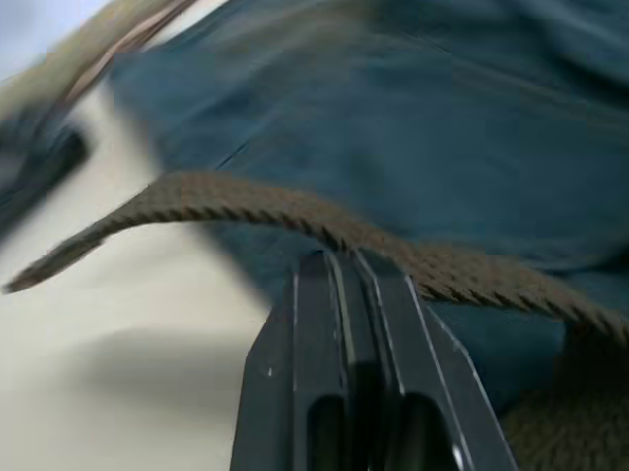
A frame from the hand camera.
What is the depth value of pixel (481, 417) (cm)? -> 5.5 cm
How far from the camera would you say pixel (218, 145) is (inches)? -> 9.5 in
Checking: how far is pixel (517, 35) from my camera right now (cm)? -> 21.9 cm
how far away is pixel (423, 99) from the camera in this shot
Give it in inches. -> 8.5 in
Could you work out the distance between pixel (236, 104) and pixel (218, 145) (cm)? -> 3.7 cm
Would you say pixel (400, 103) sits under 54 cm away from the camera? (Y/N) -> Y
